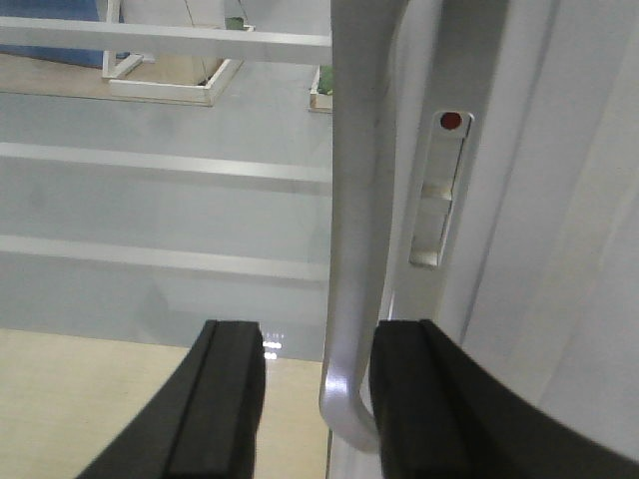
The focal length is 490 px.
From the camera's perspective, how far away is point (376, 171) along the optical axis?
0.197 metres

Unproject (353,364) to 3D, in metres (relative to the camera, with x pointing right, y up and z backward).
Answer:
(0.016, -0.074, -0.259)

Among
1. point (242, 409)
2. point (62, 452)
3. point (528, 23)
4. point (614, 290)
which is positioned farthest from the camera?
point (62, 452)

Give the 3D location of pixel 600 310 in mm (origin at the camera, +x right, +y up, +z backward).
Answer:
(164, -52, -298)

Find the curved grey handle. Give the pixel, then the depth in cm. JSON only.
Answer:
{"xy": [349, 249], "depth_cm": 21.9}

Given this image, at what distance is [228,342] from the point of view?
9.9 centimetres

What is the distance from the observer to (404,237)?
0.277m

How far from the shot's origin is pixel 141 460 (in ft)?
0.229

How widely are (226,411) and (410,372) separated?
34mm

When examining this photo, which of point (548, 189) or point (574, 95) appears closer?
point (574, 95)

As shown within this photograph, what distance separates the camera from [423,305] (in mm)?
301

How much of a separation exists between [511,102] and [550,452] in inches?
7.38

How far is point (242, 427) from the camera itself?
79 mm

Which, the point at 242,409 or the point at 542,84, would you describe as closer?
the point at 242,409

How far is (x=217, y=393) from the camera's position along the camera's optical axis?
8.5cm

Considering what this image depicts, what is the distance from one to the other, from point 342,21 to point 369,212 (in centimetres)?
7.5

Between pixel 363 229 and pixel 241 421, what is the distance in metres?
0.137

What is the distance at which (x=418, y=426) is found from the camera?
78 millimetres
